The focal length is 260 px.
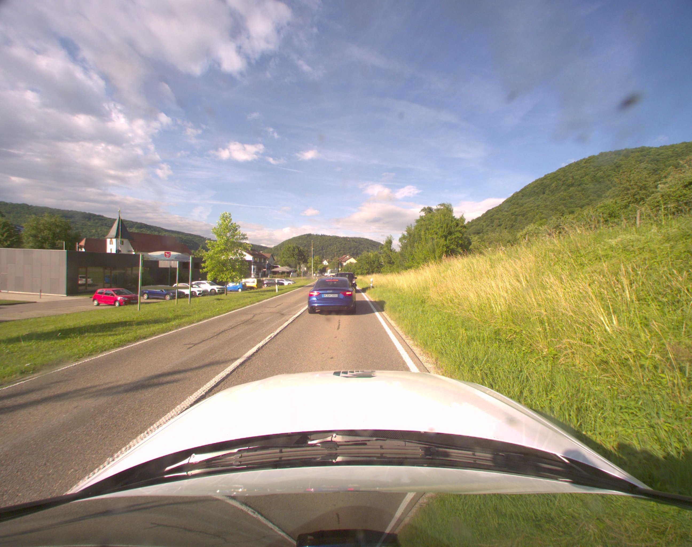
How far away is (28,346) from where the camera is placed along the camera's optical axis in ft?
22.6

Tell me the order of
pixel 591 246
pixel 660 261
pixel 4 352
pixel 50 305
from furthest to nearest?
pixel 50 305 > pixel 591 246 > pixel 4 352 > pixel 660 261

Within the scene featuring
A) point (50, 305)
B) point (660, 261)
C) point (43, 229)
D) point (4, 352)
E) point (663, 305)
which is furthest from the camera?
point (43, 229)

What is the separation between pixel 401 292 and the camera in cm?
1605

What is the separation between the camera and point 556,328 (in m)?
4.62

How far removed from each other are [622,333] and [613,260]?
356 cm

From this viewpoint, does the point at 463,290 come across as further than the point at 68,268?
No

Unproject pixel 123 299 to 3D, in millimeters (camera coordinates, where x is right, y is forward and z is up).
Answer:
(-19089, 21712, -2273)

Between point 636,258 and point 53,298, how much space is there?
141ft

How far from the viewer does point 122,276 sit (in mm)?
34631

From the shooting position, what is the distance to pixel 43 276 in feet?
95.1

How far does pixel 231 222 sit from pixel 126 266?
834 inches

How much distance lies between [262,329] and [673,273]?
8.91 m

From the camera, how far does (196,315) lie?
10314 millimetres

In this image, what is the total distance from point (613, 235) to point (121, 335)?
1482 cm

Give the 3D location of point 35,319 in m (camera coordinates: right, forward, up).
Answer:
(-19.42, 15.94, -2.85)

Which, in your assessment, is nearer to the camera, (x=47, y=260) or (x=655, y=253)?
(x=655, y=253)

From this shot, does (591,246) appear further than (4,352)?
Yes

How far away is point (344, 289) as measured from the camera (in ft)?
29.7

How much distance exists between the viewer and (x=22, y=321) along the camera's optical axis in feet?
49.7

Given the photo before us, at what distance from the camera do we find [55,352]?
6.27m

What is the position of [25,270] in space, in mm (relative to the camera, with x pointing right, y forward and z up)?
(-37014, 29419, 178)

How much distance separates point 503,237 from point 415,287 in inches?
2094
